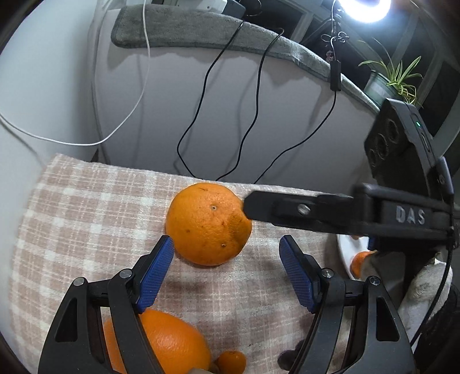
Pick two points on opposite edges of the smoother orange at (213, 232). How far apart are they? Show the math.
Actual span ~ 6.7 cm
Edge pixels: (186, 188), (229, 259)
Span in pixels = sqrt((229 - 186)**2 + (259 - 188)**2) = 83 px
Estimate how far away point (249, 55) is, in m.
0.23
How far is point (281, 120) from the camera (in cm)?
35.3
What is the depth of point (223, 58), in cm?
23.7
